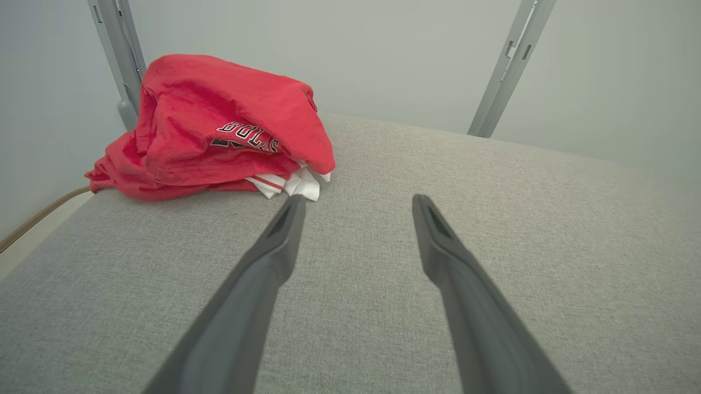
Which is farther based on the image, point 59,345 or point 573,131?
point 573,131

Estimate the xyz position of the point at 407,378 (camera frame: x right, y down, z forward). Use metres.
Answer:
(0.040, 0.133, 0.184)

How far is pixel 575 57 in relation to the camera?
2.146 ft

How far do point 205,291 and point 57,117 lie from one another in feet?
1.964

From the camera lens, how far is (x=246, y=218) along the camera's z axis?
0.867ft

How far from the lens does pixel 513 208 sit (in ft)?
1.046

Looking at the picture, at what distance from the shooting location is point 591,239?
0.293 metres

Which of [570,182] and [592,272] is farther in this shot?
[570,182]

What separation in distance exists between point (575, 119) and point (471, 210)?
27.93 inches

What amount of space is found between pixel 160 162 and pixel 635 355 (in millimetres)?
425

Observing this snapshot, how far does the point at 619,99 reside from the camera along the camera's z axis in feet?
2.303

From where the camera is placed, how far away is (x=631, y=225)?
0.325m

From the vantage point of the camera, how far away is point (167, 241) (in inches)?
9.38

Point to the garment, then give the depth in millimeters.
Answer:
[218, 126], 239 millimeters

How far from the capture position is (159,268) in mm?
218

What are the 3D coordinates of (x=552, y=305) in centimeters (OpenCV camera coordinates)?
(17.7, 10.3, 22.9)

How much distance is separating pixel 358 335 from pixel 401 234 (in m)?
0.104

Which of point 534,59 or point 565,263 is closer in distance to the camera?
point 565,263
